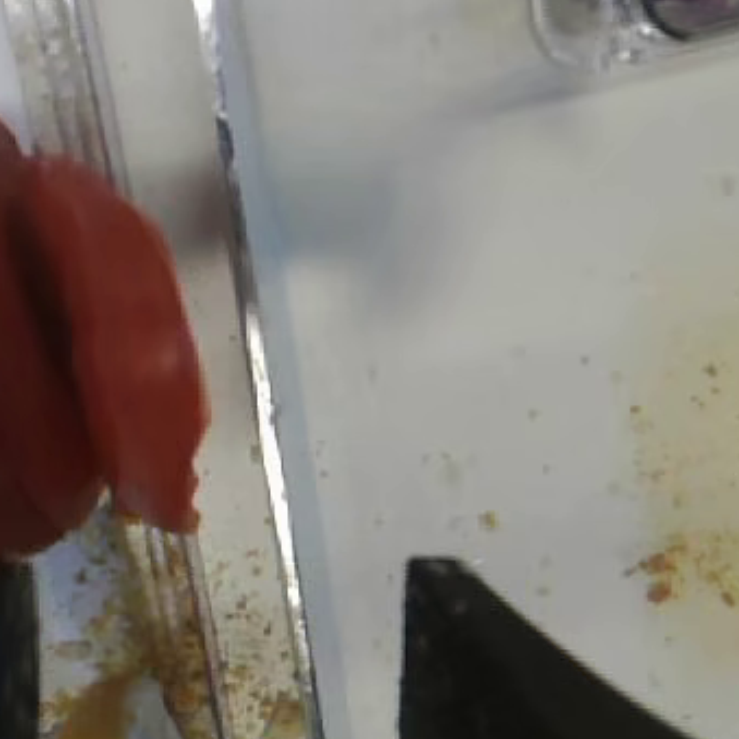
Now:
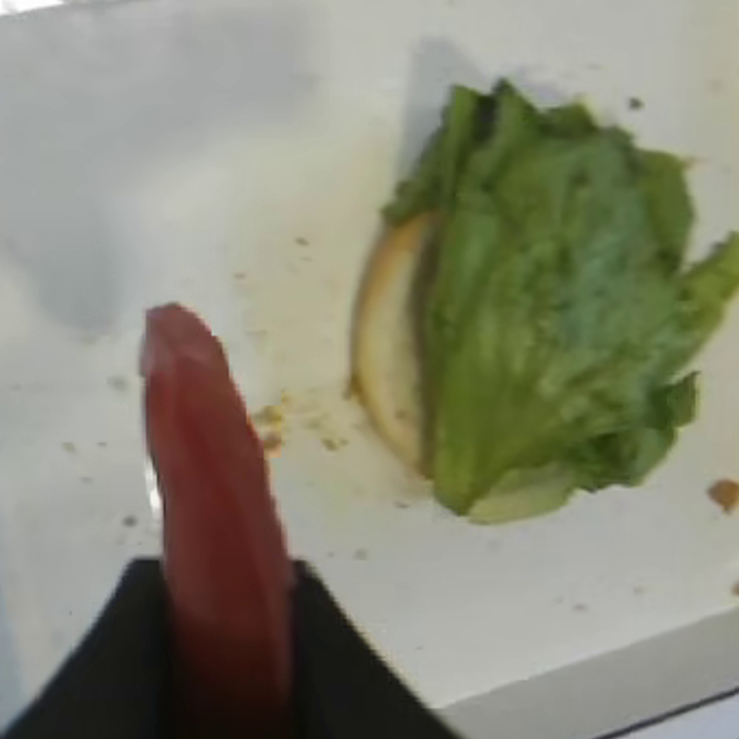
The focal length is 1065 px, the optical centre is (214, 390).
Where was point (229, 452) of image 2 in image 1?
moved
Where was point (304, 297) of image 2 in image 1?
[710, 434]
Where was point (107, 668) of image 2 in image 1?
on the gripper
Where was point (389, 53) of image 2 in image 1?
out of view
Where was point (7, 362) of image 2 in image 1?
[371, 495]
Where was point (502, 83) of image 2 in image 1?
out of view
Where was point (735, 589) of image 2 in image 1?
out of view
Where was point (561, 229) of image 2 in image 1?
out of view
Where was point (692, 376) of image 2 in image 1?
out of view
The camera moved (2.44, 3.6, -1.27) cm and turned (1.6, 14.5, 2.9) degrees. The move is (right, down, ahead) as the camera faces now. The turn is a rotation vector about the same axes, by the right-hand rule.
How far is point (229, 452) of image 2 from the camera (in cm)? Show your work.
Same point in image 1: it moved, so can't triangulate
Depth by eye ~ 10.1 cm
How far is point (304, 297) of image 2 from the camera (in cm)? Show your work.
Same point in image 1: (710, 434)
Lens distortion: small
With the camera's turn undone = (710, 434) rotated by (-1.6, -14.5, -2.9) degrees = (413, 443)
Disparity in y = 443 - 297 = 146 px
Pixels from centre = 443 - 390 = 53 px
Depth = (focal length * move down - pixels from centre * move ahead) / disparity = (1065 * 3.6 - 53 * (-1.27)) / 146 = (3834 - (-67.31)) / 146 = 3901.31 / 146 = 26.7 cm
